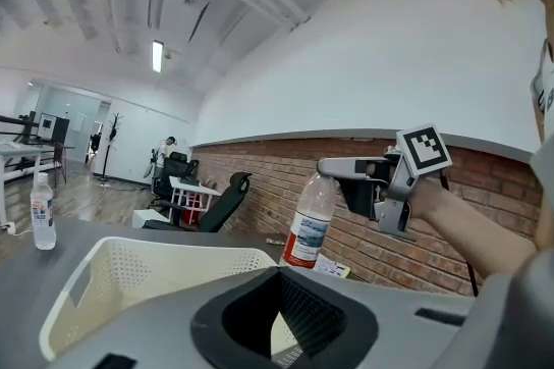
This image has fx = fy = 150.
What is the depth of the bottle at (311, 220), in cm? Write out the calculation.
Actual size ≈ 6.3 cm
Endpoints: (293, 215), (328, 225)
Apparent size = √((328 − 293)² + (225 − 215)²) = 36 px
Distance = focal length × actual size ÷ apparent size = 150 × 6.3 ÷ 36 = 26.2 cm
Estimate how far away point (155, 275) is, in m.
0.256
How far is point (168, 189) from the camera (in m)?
2.426
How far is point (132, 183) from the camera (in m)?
3.413
